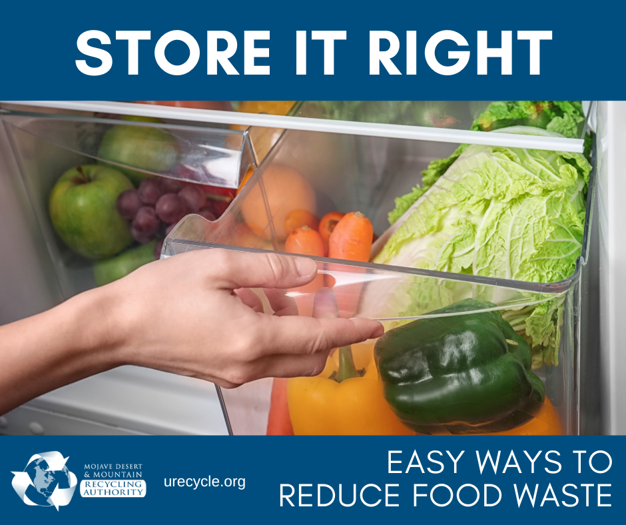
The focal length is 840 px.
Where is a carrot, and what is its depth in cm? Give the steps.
Position in the image: (350, 250)
Edges: (343, 316), (354, 212)
Size in pixels = sqrt((354 - 343)**2 + (316 - 212)**2) = 105 px
True size ~ 7.6 cm
Depth = focal length * true size / size in pixels = 840 * 7.6 / 105 = 60.8 cm
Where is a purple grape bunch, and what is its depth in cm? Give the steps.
Position in the image: (161, 208)
Edges: (120, 214), (205, 196)
Size in pixels = sqrt((205 - 120)**2 + (214 - 196)**2) = 87 px
True size ~ 7.2 cm
Depth = focal length * true size / size in pixels = 840 * 7.2 / 87 = 69.5 cm
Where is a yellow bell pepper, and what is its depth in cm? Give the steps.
Position in the image: (343, 398)
Edges: (287, 398), (385, 400)
Size in pixels = sqrt((385 - 287)**2 + (400 - 398)**2) = 98 px
True size ~ 6.2 cm
Depth = focal length * true size / size in pixels = 840 * 6.2 / 98 = 53.1 cm
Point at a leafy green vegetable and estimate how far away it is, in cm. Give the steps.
Position in the image: (497, 228)
Edges: (393, 292), (587, 182)
Size in pixels = sqrt((587 - 393)**2 + (292 - 182)**2) = 223 px
True size ~ 15.1 cm
Depth = focal length * true size / size in pixels = 840 * 15.1 / 223 = 56.9 cm
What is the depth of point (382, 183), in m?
0.710
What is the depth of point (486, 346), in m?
0.494
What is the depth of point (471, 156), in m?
0.604
